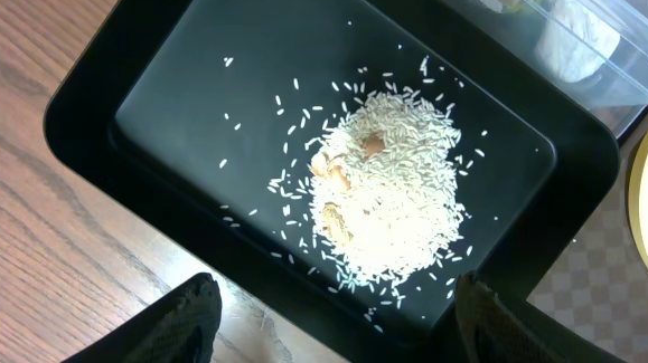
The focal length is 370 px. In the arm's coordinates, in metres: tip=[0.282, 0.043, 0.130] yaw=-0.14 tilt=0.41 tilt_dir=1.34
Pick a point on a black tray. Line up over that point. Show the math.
Black tray: at (187, 94)
Spot straight below the gripper: (325, 207)
Gap right in the picture ≈ -0.086 m
Gap up in the picture ≈ 0.070 m
Picture right, in the arm's axes = (cos(yaw), sin(yaw)) = (cos(-0.14), sin(-0.14)) = (0.990, -0.140)
Picture up, in the arm's axes = (-sin(yaw), cos(yaw)) = (0.140, 0.990)
Move = gap right × picture right + gap up × picture up = -0.086 × (0.990, -0.140) + 0.070 × (0.140, 0.990) = (-0.075, 0.081) m
New position = tip + move = (0.282, 0.043) + (-0.075, 0.081) = (0.207, 0.124) m
Distance to move = √((-0.075)² + 0.081²) = 0.110 m
Already lined up (within 0.02 m)? 0.110 ≥ 0.02, so no
